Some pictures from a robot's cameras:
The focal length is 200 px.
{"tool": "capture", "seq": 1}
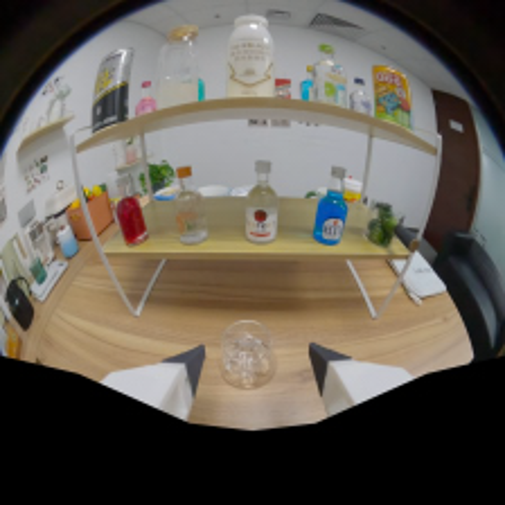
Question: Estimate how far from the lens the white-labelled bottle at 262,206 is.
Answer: 215 millimetres

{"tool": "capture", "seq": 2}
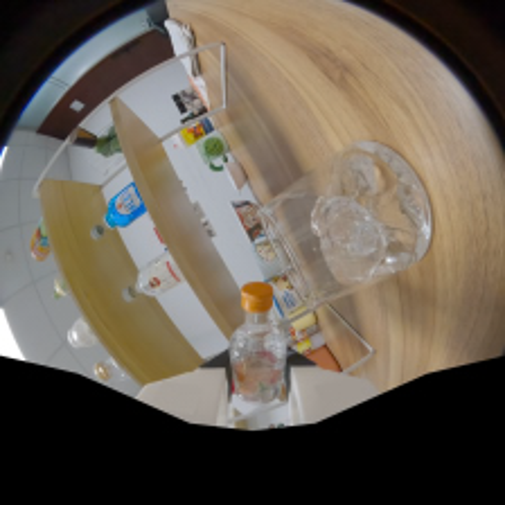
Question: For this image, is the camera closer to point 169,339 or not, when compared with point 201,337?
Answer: Yep

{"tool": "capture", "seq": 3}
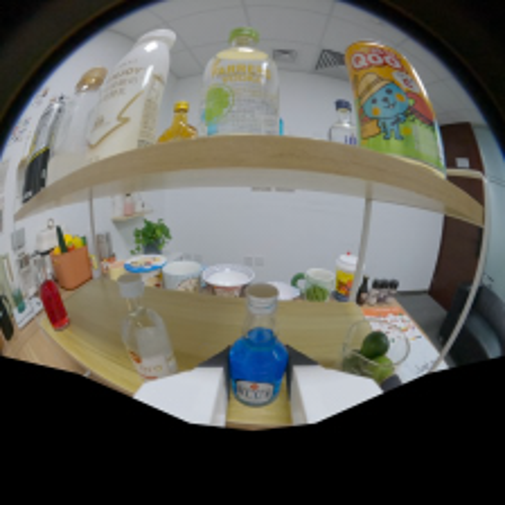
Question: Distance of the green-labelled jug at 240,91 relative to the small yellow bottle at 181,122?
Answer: 154 millimetres

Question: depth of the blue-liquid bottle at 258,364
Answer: 107 millimetres

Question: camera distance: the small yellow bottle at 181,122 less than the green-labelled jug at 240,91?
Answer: Nope

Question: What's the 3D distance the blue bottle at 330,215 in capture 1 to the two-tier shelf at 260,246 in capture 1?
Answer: 94 millimetres

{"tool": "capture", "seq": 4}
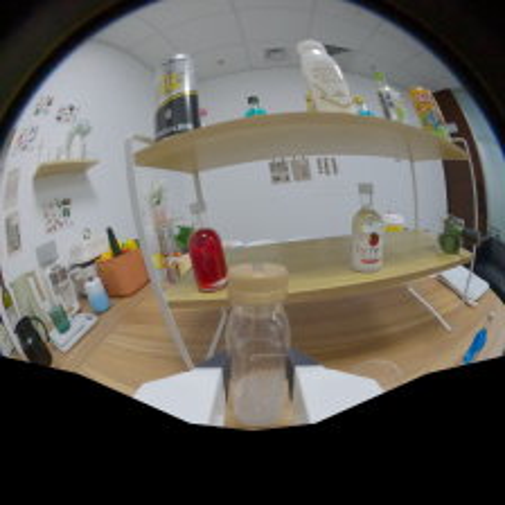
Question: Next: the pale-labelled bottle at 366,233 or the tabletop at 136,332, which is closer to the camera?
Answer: The pale-labelled bottle

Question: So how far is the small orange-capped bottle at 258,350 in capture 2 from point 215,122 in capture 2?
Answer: 646 millimetres

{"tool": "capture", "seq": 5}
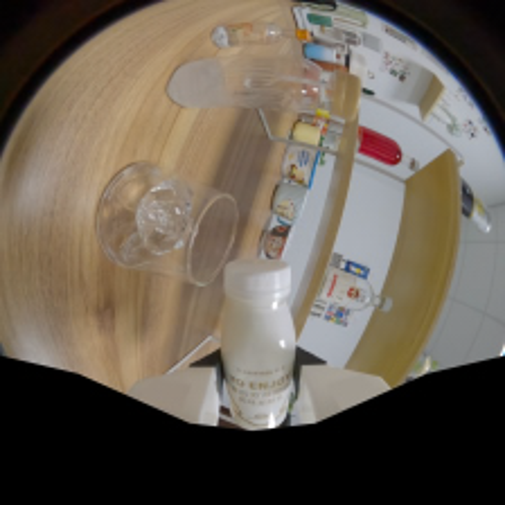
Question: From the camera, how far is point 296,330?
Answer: 181 millimetres

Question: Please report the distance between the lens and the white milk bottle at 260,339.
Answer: 95 millimetres

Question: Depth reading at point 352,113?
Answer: 86 millimetres

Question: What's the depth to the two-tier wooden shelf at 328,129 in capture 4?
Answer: 162 millimetres

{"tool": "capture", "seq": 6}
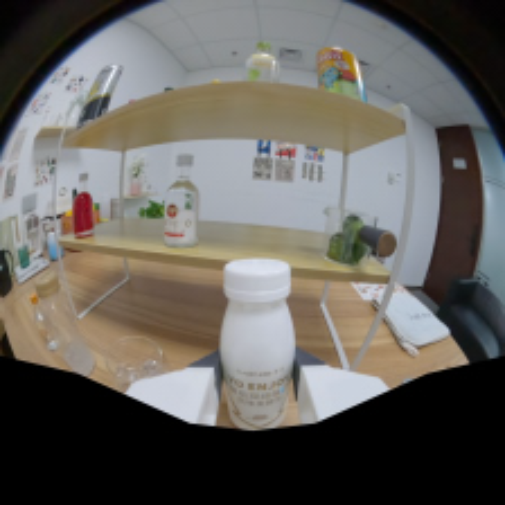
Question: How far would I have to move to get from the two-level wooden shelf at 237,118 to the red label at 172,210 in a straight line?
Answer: 145 millimetres

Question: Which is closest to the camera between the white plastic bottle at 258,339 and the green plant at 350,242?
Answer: The white plastic bottle

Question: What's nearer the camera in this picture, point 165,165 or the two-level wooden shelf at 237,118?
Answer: The two-level wooden shelf at 237,118

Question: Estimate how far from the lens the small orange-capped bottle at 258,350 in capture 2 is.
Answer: 98 millimetres

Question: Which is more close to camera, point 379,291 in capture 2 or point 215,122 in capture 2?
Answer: Point 379,291 in capture 2

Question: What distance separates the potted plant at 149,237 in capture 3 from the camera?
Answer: 1261 millimetres

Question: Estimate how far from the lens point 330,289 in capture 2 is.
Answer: 94 millimetres

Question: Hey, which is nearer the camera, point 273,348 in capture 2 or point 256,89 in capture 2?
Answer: Point 273,348 in capture 2

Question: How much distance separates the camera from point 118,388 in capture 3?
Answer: 113 millimetres

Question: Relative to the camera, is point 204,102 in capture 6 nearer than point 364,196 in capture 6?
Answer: Yep

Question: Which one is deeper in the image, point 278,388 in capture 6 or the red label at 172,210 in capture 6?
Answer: The red label at 172,210 in capture 6

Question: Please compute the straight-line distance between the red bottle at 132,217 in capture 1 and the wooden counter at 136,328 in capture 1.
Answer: 215 millimetres

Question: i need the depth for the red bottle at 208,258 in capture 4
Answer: 203 millimetres

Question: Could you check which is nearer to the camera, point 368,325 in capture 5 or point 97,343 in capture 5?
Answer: Point 97,343 in capture 5

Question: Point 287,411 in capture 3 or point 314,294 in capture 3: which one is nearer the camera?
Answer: Point 287,411 in capture 3

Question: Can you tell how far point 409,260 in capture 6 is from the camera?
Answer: 1987 millimetres

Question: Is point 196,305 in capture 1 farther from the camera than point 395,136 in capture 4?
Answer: Yep

